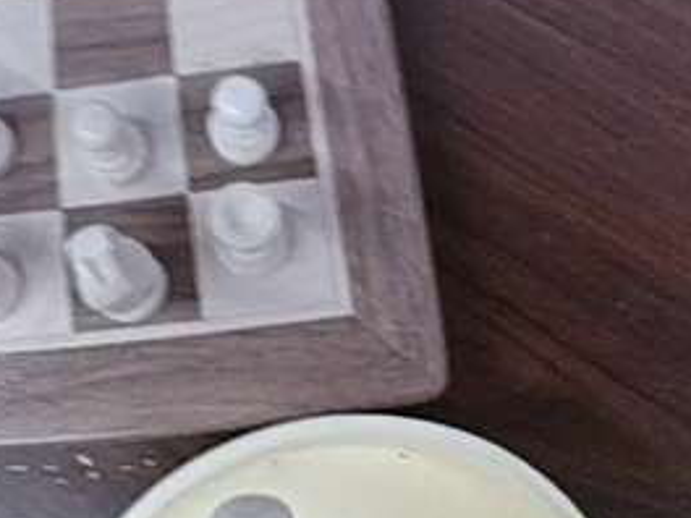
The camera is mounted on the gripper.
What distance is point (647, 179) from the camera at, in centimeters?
24.1 cm
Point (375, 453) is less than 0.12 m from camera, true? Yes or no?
no
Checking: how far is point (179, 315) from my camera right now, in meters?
0.201 m
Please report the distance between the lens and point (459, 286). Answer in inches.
9.1 in
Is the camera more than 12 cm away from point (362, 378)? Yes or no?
yes
